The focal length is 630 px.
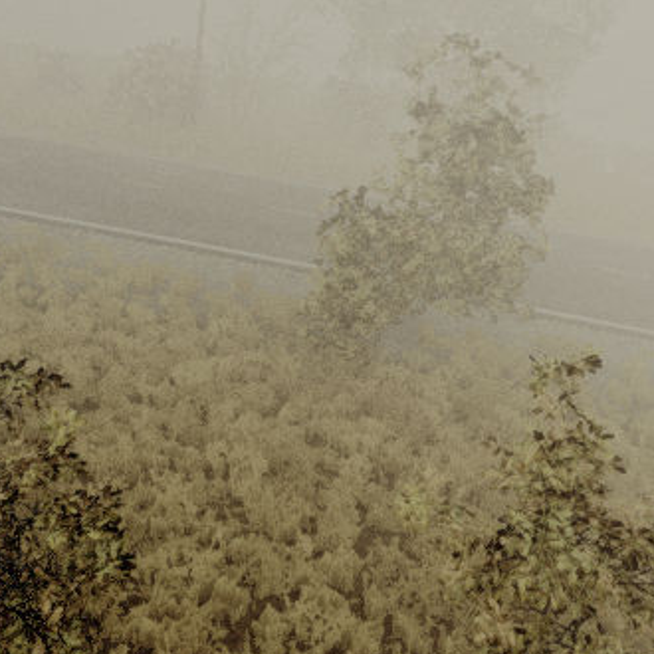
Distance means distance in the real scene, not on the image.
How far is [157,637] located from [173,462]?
9.94 ft

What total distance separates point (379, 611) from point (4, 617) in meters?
4.51

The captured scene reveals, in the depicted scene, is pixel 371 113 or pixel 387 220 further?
pixel 371 113

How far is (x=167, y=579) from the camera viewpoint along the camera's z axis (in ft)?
25.8

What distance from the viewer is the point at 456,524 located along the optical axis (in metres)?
5.08

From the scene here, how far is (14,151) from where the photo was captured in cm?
2076

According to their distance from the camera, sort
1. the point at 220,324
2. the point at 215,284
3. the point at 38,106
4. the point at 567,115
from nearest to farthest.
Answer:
the point at 220,324
the point at 215,284
the point at 38,106
the point at 567,115

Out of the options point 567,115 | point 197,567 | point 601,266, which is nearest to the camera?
point 197,567

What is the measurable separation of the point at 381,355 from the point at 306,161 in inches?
596

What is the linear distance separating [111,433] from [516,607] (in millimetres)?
6430

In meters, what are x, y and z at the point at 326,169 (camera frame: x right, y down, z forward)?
(-0.06, -6.19, 23.94)

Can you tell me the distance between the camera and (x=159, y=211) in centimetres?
1787

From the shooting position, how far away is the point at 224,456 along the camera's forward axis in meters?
10.1

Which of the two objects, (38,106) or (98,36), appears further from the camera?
(98,36)

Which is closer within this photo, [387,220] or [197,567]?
[197,567]

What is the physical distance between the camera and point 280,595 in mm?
8163

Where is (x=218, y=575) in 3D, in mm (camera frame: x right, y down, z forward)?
(-1334, 2953, 8216)

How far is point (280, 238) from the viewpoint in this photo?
17.4 meters

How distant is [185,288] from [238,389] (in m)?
3.50

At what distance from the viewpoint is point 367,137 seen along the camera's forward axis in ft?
92.9

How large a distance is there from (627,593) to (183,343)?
341 inches

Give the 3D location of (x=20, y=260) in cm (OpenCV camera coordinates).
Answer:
(-715, -160, 1448)

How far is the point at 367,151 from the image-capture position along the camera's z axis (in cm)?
2873
